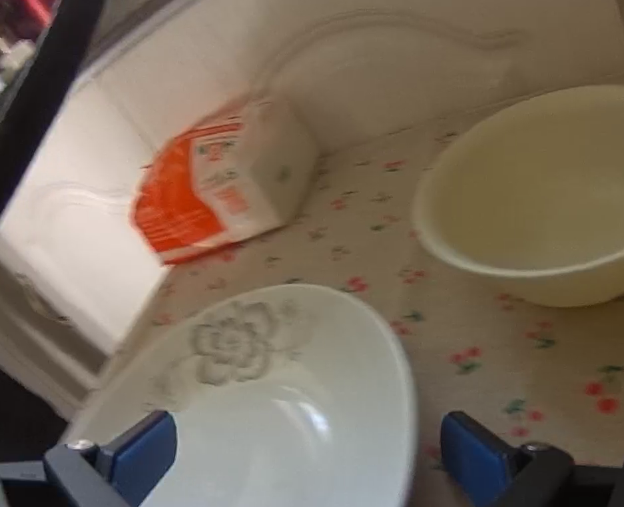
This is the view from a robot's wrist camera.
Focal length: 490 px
Depth estimate for the spot at (574, 281), please. (Unit: mm) roughly 120 millimetres
Which is farther away in this picture, the spot at (382, 34) or the spot at (585, 372)? the spot at (382, 34)
what depth is the spot at (524, 234) at
(Unit: mm) roughly 182 millimetres
Is the spot at (102, 495) nearer the camera than the spot at (262, 431), or is it the reverse? the spot at (102, 495)
Let me know the depth of the spot at (511, 314). (Unit: mm) roughly 157 millimetres
